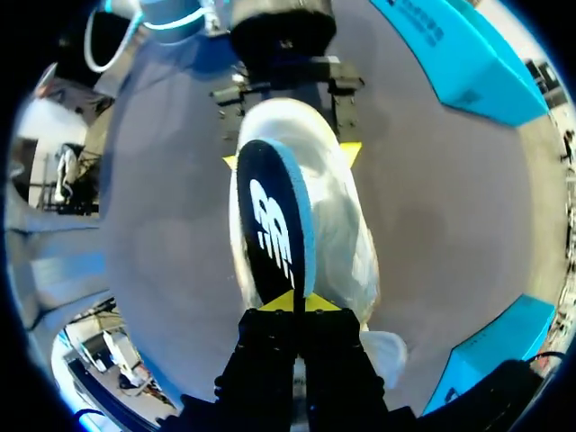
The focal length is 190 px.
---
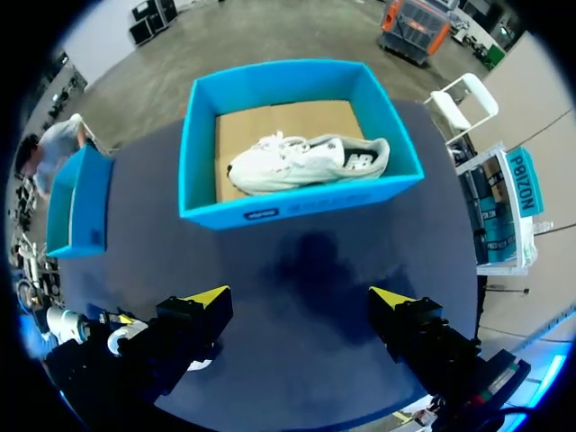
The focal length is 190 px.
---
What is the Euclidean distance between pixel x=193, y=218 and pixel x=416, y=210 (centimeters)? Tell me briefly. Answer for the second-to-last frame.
approx 26.9 cm
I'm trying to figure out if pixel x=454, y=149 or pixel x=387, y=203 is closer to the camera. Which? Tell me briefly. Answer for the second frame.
Pixel x=387, y=203.
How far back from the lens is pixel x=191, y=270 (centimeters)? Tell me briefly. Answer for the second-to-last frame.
I'd estimate 20.8 cm.
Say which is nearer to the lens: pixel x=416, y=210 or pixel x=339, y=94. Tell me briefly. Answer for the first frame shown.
Pixel x=339, y=94 sits closer.
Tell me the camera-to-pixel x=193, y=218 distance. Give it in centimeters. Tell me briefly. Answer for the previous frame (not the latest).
It's 20.6 cm away.
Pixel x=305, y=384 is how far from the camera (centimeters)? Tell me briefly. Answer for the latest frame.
Pixel x=305, y=384 sits about 30.8 cm away.
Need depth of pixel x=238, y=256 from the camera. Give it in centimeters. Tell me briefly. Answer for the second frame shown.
Maybe 35.2 cm.
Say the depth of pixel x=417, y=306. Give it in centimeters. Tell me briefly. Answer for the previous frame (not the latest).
19.8 cm, roughly.
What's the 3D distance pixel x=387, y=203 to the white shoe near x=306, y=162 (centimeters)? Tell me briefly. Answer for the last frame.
22.1 cm
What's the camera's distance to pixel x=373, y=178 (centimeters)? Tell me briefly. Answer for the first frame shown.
Depth: 19.6 cm.
